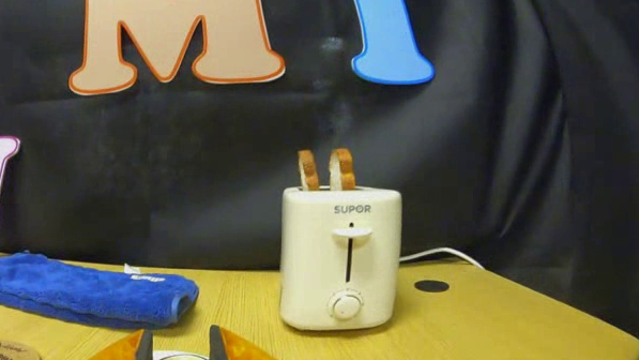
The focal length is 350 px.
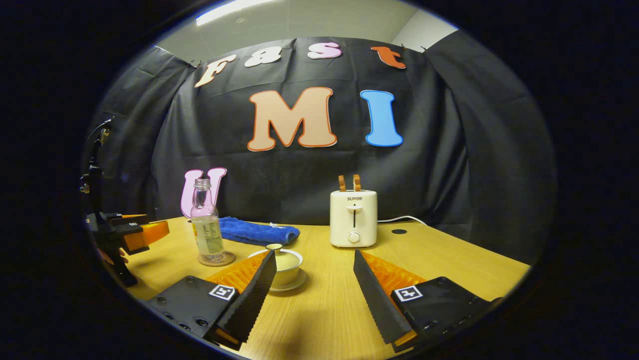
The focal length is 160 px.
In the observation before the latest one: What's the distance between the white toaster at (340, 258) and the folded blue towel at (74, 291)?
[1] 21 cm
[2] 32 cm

[2] 32 cm

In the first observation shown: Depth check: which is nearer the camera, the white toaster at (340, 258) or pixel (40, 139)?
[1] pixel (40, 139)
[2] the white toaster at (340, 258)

[2] the white toaster at (340, 258)

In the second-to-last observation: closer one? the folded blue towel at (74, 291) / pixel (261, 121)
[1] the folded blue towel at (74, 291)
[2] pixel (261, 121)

[1] the folded blue towel at (74, 291)

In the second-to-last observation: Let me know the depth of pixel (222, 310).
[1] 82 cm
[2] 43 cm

[2] 43 cm

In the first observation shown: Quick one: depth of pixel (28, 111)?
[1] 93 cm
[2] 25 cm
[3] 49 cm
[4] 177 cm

[3] 49 cm

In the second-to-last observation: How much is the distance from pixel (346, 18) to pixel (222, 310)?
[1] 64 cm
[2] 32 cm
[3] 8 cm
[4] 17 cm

[1] 64 cm

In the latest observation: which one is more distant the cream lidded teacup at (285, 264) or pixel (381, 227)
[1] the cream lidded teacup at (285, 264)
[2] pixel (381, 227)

[2] pixel (381, 227)

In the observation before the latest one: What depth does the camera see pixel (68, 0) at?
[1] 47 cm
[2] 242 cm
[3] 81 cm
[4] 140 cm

[1] 47 cm

